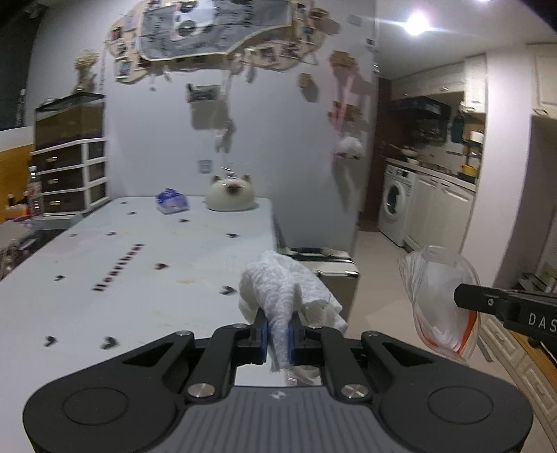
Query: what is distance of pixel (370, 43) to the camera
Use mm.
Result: approx. 760mm
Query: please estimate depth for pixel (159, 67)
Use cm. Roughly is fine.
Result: approx. 77cm
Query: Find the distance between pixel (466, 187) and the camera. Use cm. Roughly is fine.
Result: approx. 152cm
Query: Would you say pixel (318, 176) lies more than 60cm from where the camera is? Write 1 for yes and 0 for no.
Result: 1
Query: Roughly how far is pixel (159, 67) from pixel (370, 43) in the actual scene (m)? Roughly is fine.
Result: approx. 0.88m
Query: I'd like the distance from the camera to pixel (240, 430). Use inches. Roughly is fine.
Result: approx. 2in
